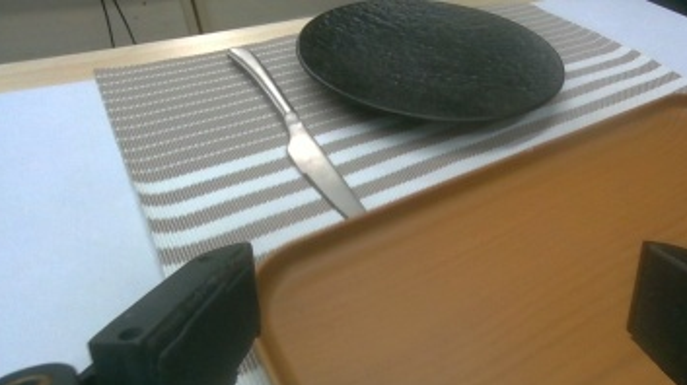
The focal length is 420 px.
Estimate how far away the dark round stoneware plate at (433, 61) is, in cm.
31.8
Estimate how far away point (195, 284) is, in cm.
7.4
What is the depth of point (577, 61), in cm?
38.9
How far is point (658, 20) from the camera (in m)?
0.478
